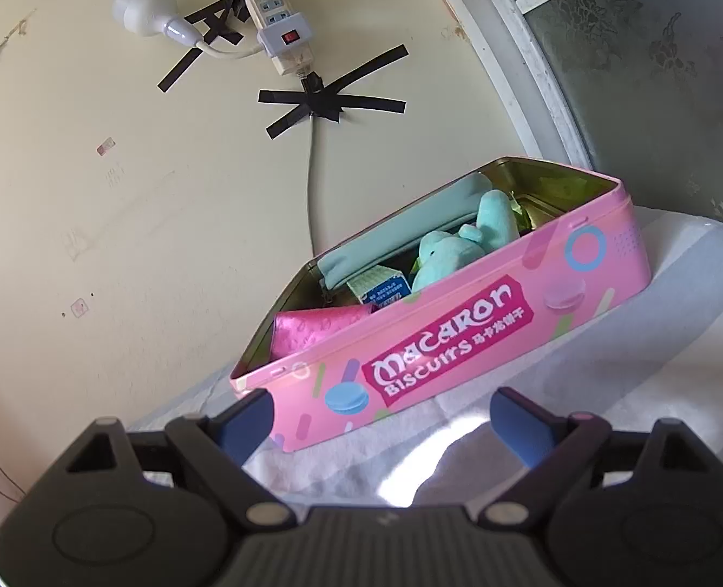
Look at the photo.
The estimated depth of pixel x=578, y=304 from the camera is 8.5 inches.
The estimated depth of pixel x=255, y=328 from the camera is 22.5 inches.
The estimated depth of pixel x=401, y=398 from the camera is 9.7 inches.
